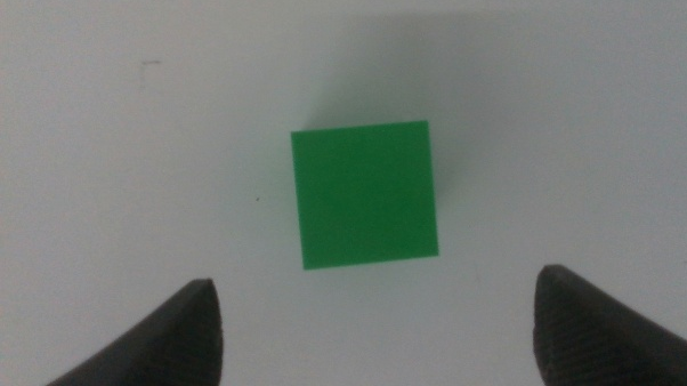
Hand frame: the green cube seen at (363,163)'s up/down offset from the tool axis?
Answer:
1.1 cm up in the wrist view.
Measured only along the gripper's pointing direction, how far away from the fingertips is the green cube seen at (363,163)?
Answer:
Estimated 6.7 cm.
